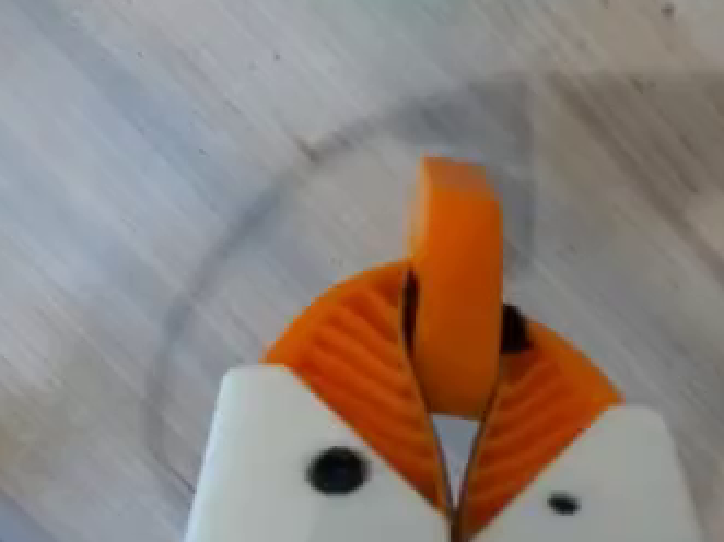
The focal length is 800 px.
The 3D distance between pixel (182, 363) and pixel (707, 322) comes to 0.189 meters.
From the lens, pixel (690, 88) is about 0.251 meters away.
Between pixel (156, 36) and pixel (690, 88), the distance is 0.178 meters.
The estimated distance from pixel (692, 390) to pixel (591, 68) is 0.118 meters.
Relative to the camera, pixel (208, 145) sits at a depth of 0.283 meters.
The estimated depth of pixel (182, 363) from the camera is 0.303 meters.
